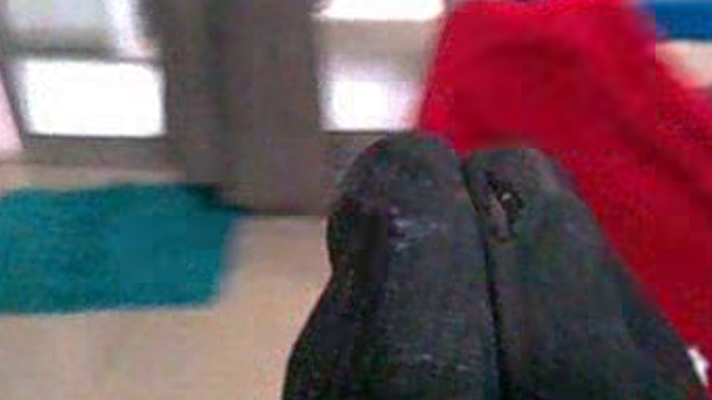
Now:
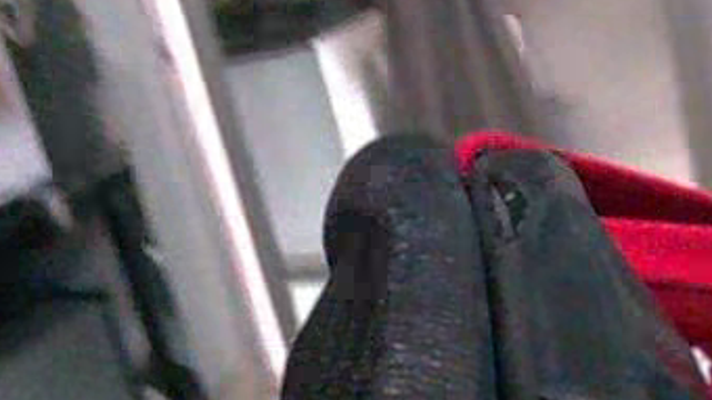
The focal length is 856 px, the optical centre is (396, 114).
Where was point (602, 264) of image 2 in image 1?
on the gripper
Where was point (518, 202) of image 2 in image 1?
on the gripper
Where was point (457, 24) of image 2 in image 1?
out of view
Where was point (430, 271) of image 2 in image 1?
on the gripper
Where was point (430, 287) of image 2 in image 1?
on the gripper
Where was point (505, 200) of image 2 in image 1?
on the gripper
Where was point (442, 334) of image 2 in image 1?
on the gripper
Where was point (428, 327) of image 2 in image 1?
on the gripper
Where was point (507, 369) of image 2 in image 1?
on the gripper
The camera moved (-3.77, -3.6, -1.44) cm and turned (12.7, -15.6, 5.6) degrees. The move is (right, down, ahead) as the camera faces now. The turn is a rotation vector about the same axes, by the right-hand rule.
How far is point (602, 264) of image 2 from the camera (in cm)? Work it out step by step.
Match in image 1: it moves with the camera, so can't triangulate
Depth ~ 6.9 cm
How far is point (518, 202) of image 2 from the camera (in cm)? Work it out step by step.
Match in image 1: it moves with the camera, so can't triangulate
Depth ~ 7.8 cm
